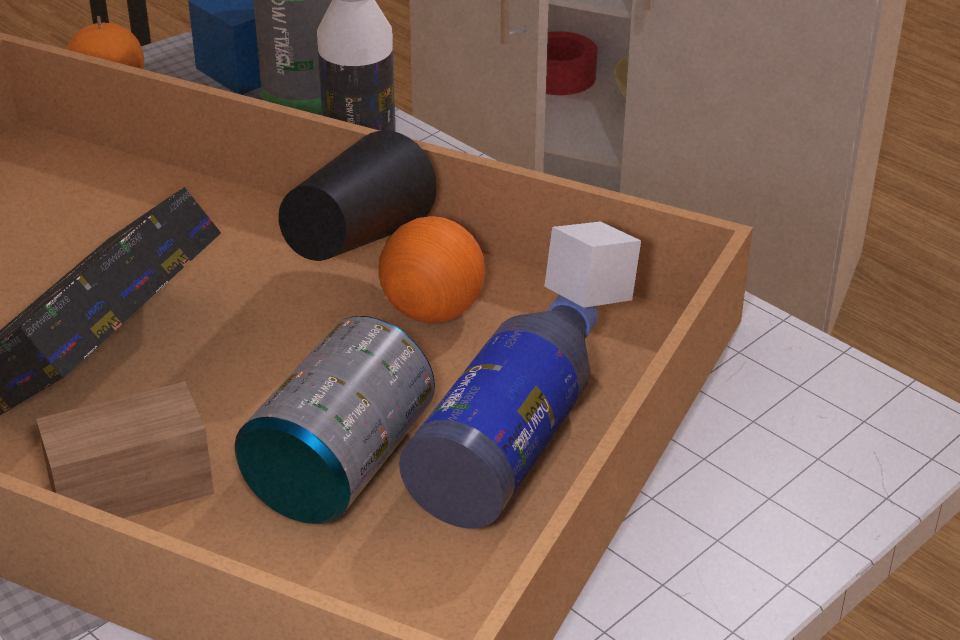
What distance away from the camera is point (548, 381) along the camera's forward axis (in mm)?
933

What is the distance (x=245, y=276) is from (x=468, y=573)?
31.7cm

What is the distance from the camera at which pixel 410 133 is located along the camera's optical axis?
126.7 centimetres

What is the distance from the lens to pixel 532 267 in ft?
3.665

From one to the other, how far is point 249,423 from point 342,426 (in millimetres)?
52

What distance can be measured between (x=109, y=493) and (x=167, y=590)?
0.106 metres

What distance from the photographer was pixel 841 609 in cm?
89.6

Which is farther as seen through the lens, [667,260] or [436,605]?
[667,260]

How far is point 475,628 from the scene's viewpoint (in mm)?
856

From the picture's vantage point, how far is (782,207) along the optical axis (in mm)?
2216

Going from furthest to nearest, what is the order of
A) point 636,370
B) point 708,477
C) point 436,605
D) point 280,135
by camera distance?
1. point 280,135
2. point 636,370
3. point 708,477
4. point 436,605

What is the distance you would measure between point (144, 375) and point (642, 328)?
12.68 inches

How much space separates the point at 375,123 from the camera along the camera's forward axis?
1.208 meters

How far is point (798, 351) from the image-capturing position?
1050 mm

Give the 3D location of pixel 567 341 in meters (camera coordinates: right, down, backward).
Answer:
(0.052, 0.013, -0.958)

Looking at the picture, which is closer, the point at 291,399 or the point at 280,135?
the point at 291,399

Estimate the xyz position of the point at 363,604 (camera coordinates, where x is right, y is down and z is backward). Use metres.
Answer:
(-0.062, 0.153, -0.870)
